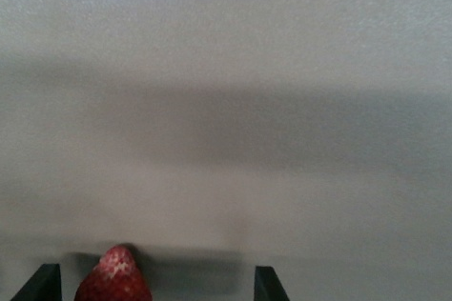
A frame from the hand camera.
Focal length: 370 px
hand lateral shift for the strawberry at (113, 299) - 17 mm to the left
